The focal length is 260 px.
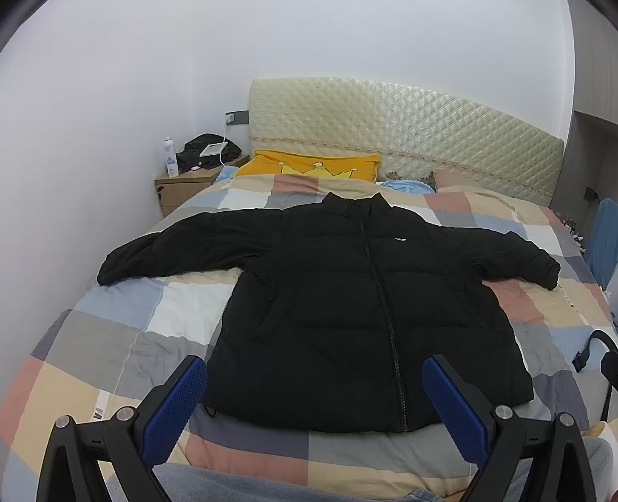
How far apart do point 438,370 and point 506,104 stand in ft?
5.119

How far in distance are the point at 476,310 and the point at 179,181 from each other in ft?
4.544

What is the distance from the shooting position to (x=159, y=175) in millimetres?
1293

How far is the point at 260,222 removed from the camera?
691 mm

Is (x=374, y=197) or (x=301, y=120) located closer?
(x=374, y=197)

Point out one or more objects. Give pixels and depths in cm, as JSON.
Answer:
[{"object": "black puffer jacket", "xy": [341, 299], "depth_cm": 46.9}, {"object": "checked bedspread", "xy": [107, 324], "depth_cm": 43.6}, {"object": "nightstand", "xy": [188, 184], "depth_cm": 122.5}]

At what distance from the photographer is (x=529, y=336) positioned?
0.423 meters

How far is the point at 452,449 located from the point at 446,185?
1.075 m

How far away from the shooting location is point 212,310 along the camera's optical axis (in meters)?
0.496

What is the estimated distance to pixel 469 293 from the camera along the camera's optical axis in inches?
19.46

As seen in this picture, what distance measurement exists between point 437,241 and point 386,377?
1.542 ft

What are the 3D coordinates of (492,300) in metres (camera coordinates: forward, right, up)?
(0.463, 0.404, -0.099)

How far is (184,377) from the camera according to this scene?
3.34 inches

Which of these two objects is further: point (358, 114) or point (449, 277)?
point (358, 114)

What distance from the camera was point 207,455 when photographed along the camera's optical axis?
25.8 centimetres

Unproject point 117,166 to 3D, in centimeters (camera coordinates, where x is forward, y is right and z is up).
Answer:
(98.7, -94.3, 44.6)

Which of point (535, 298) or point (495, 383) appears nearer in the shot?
point (495, 383)

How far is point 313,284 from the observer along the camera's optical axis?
51.2 cm
